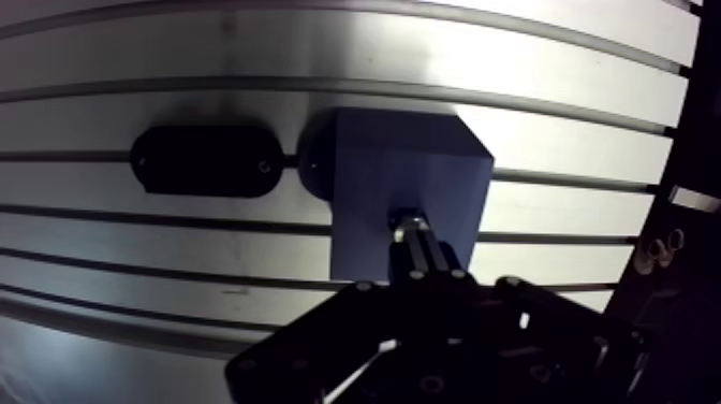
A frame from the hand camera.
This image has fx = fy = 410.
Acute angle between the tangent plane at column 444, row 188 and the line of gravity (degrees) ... 85 degrees
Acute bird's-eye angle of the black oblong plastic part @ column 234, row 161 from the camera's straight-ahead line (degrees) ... 82 degrees
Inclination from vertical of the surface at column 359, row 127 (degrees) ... 1 degree
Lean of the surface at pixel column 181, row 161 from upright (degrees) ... 80 degrees
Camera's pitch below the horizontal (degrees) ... 61 degrees
